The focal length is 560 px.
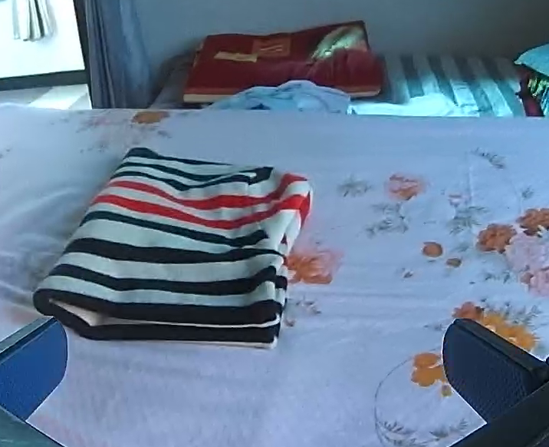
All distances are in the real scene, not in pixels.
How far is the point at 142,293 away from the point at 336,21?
1.815 m

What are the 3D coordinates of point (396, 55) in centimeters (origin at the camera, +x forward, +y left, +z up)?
(205.5, -46.5, 62.5)

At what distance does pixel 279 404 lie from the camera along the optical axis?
0.408 meters

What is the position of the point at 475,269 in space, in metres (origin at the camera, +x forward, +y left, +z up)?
(0.525, -0.193, -0.045)

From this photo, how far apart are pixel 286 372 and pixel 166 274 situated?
0.135 metres

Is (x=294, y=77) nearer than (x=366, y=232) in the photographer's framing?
No

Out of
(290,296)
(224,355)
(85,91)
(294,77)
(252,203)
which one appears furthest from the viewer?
(85,91)

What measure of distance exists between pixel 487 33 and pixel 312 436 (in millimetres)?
1990

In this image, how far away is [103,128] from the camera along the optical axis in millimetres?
857

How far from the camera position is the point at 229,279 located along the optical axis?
47.7 centimetres

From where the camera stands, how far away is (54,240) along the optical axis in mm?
603

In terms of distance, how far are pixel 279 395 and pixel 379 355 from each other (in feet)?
0.290

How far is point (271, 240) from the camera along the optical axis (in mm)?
521

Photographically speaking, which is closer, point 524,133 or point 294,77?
point 524,133

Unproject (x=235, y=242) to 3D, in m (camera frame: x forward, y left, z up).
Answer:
(0.528, 0.036, -0.017)

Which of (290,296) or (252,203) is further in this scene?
(252,203)

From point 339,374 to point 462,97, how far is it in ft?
4.645

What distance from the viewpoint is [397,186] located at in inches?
26.40

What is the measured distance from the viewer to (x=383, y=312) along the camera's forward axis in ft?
1.609

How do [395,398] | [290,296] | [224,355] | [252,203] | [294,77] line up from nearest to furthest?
[395,398]
[224,355]
[290,296]
[252,203]
[294,77]

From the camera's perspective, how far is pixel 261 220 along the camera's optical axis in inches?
21.61

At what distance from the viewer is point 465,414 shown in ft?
1.255

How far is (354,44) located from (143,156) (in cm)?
128.1
